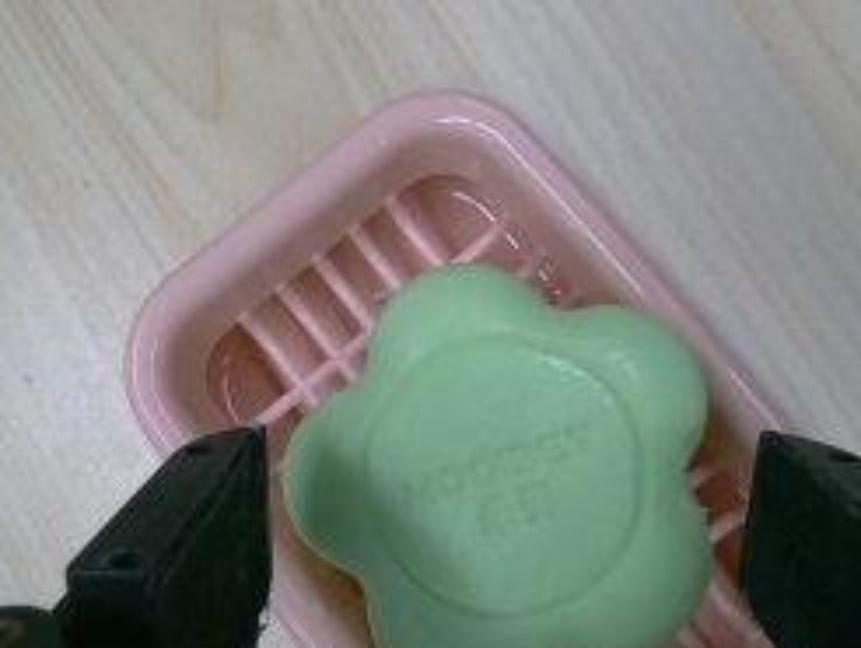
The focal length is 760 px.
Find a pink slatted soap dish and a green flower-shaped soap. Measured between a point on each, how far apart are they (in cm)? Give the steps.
Pink slatted soap dish: at (201, 334), depth ≈ 13.4 cm
Green flower-shaped soap: at (498, 492), depth ≈ 10.5 cm
Difference in the image plane ≈ 5.6 cm
Depth difference = 13.4 − 10.5 = 2.9 cm
Total distance = √(difference in the image plane² + depth difference²) = √(5.6² + 2.9²) = 6.3 cm
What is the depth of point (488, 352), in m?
0.11
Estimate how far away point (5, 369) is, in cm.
16.9
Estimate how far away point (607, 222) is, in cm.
12.8
